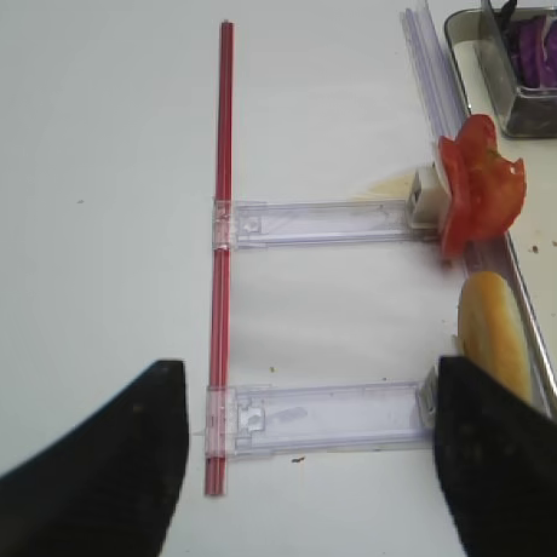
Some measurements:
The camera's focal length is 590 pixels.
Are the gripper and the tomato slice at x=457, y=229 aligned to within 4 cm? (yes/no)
No
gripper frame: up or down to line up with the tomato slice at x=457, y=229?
down
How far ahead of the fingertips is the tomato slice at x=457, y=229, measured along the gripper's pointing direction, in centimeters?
23.8
